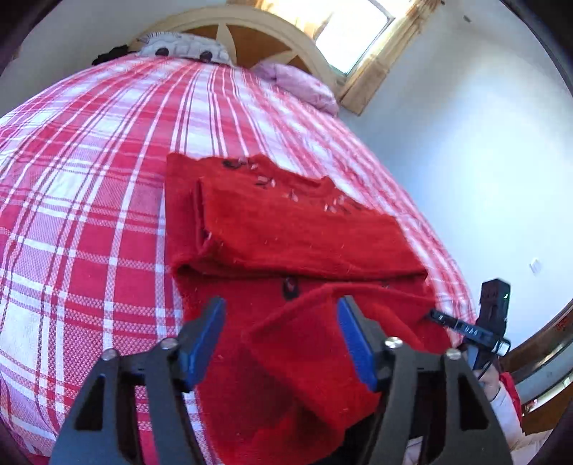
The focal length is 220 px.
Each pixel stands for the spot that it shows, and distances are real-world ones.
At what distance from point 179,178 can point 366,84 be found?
2.054 meters

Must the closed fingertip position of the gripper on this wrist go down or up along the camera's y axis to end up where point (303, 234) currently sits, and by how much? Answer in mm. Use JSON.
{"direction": "up", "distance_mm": 46}

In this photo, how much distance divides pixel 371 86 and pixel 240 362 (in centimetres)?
223.5

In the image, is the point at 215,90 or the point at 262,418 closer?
the point at 262,418

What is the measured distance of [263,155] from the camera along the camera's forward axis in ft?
1.292

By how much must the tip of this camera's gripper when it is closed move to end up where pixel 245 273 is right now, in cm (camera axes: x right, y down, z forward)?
(-3.1, -0.8, 6.1)

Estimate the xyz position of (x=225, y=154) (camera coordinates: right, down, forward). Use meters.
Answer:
(-0.090, -0.146, 0.329)

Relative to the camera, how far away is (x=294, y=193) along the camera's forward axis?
1.112 feet

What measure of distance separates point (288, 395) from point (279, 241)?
0.150m

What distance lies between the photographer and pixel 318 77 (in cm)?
143.2

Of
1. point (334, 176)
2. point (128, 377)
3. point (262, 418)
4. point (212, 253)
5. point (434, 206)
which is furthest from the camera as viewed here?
point (434, 206)

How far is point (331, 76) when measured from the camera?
1437mm

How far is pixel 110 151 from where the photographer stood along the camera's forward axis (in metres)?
0.205

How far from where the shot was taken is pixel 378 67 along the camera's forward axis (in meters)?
1.339

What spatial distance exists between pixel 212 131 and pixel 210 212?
24.1 centimetres

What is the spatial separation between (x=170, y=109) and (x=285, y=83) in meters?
1.057

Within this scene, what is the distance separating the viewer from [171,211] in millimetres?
199

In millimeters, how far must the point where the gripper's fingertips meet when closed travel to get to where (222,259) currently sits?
72

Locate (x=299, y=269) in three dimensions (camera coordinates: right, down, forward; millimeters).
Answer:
(20, 26, 220)

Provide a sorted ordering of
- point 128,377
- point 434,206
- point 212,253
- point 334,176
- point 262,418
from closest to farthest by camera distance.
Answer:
point 128,377
point 262,418
point 212,253
point 334,176
point 434,206

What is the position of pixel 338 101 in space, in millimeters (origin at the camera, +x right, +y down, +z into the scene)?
(530, -1297, 1638)

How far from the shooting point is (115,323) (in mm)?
114

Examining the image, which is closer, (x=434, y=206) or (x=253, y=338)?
(x=253, y=338)

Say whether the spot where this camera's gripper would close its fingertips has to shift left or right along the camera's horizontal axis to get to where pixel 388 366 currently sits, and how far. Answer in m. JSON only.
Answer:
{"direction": "right", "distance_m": 0.040}

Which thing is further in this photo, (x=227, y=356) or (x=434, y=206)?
(x=434, y=206)

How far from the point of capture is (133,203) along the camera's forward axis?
183 millimetres

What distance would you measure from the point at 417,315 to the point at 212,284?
0.257 meters
